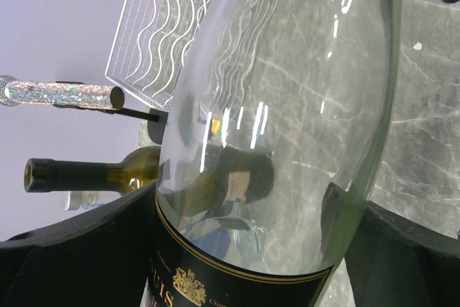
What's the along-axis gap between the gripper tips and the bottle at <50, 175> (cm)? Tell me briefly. Something like 5.1 centimetres.
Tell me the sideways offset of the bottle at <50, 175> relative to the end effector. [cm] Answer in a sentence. It comes to 17.6 centimetres left.
